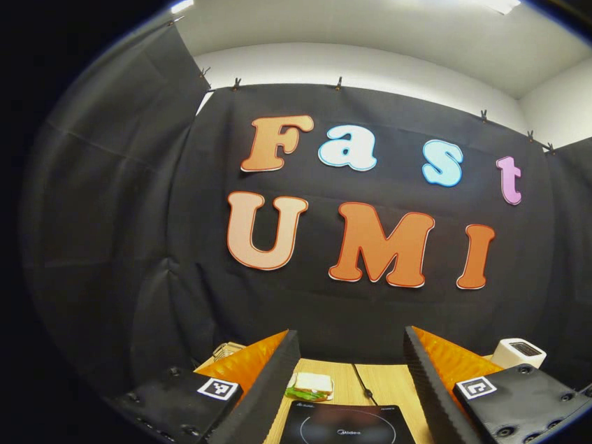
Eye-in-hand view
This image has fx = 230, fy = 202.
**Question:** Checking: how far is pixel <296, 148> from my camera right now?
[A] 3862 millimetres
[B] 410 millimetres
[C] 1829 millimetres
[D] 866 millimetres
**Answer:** [D] 866 millimetres

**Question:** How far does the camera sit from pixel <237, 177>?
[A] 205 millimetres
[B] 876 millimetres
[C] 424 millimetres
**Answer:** [B] 876 millimetres

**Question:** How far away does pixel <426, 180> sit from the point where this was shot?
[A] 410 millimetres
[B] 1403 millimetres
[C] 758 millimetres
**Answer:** [C] 758 millimetres

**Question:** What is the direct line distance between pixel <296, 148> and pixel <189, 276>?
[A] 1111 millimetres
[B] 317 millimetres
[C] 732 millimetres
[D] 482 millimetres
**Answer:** [C] 732 millimetres

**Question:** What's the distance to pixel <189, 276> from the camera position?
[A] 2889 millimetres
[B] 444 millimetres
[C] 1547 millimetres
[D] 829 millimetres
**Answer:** [D] 829 millimetres

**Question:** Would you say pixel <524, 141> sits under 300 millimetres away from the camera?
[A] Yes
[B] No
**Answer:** [B] No

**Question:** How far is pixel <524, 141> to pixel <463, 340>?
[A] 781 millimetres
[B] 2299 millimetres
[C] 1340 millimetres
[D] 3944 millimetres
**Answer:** [C] 1340 millimetres

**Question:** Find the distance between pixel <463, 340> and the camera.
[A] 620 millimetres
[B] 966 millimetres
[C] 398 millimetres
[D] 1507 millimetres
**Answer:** [A] 620 millimetres

